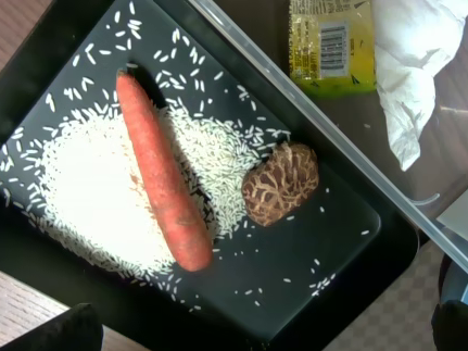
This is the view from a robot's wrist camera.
**in the photo, does the black tray seen at (245, 343) have to go down or up to get to the carrot?**
Up

**Is the carrot more than 1 cm wide? Write 1 for yes and 0 for no.**
1

